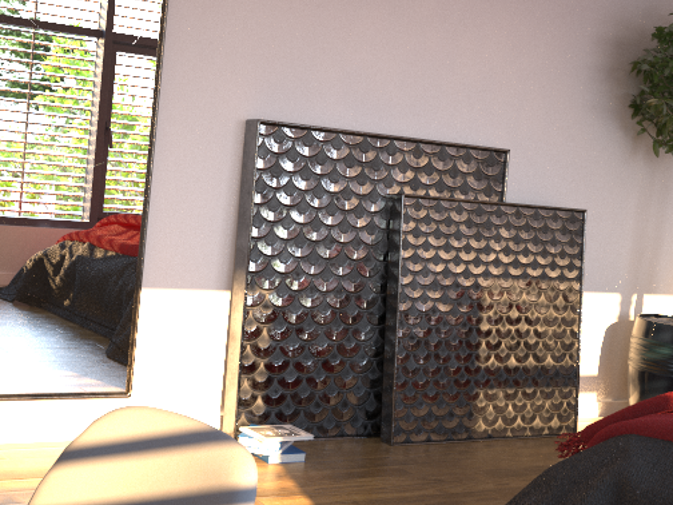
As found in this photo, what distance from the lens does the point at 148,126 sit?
433 cm

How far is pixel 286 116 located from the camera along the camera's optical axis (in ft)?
15.2

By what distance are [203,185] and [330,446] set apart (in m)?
1.14

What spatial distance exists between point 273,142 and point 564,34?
160 centimetres

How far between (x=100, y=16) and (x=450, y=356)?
196cm

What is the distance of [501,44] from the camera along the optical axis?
16.9 feet

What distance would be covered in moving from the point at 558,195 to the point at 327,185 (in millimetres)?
1315

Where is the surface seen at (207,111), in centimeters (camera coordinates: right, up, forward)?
(-48, 53, 446)

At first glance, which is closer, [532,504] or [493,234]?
[532,504]

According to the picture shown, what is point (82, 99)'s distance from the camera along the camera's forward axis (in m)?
4.18

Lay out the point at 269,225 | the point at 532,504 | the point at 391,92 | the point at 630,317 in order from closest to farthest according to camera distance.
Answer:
the point at 532,504, the point at 269,225, the point at 391,92, the point at 630,317

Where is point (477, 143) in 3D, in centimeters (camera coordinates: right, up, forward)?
(62, 47, 516)

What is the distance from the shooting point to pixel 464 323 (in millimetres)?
4962

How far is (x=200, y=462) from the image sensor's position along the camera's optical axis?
4.05 ft

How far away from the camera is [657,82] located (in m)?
5.23

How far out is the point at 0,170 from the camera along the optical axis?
160 inches

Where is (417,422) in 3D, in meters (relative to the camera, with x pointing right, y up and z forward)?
(0.33, -0.70, 4.84)

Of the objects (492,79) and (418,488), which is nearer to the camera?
(418,488)

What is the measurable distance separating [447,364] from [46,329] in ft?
5.45

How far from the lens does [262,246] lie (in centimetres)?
454

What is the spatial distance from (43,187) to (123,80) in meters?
0.48

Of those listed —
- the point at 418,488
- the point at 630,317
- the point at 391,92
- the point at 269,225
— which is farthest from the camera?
the point at 630,317

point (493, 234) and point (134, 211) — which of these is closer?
point (134, 211)
